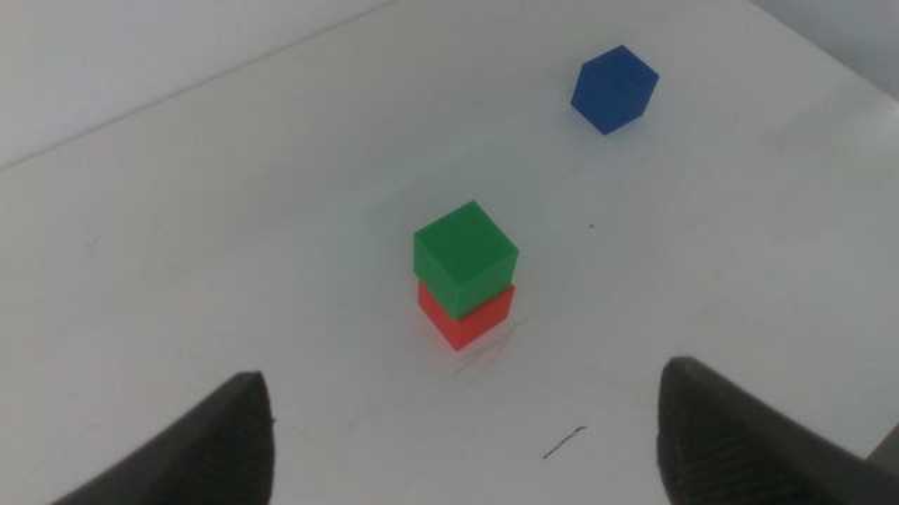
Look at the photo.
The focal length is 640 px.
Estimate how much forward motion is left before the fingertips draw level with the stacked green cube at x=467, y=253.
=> 27.8 cm
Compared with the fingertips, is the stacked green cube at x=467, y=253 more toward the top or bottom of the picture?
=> top
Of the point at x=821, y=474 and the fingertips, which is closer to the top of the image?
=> the fingertips
